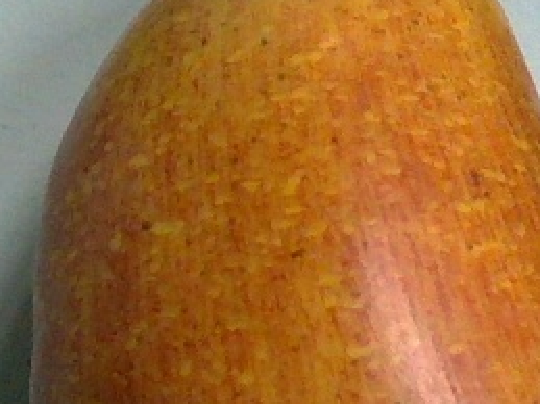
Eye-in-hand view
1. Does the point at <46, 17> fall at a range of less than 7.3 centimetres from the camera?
No
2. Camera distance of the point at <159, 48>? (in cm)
7.3 centimetres
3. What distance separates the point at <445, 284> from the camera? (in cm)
5.8 centimetres
